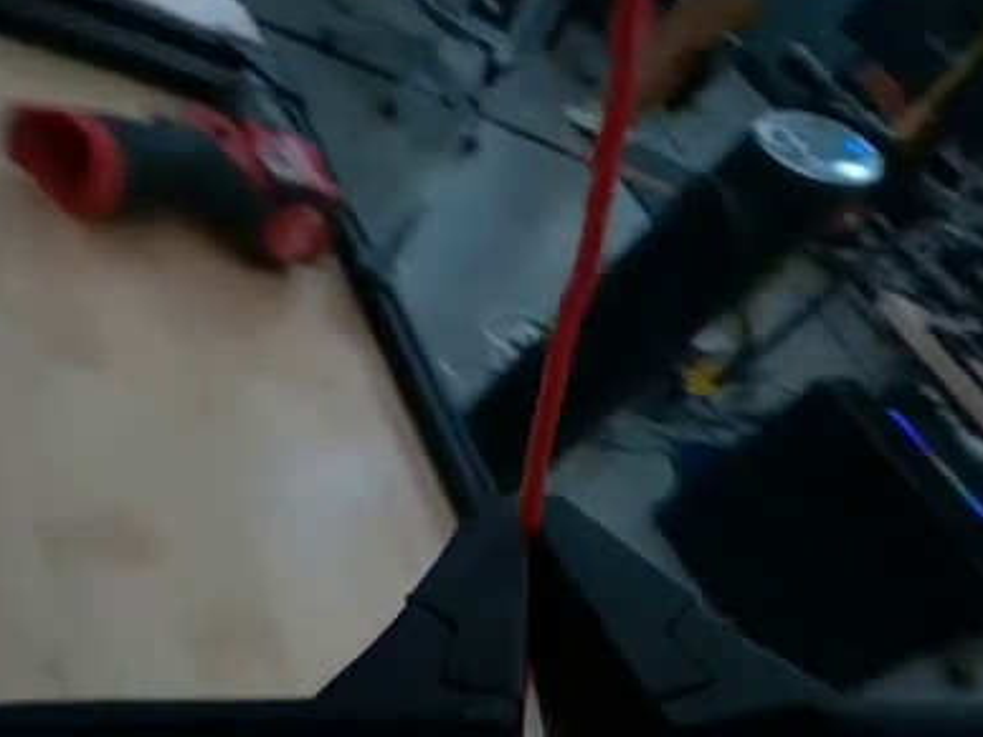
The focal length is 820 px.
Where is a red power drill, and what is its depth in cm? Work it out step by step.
Location: (226, 170)
Edge pixels: (12, 113), (339, 194)
Size in pixels = sqrt((339 - 12)^2 + (194 - 113)^2) = 337 px
Physical size: about 16.9 cm
Distance = focal length * physical size / size in pixels = 820 * 16.9 / 337 = 41.1 cm
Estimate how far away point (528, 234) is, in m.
2.97
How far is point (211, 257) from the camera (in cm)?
46.2
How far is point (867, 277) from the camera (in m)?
2.54
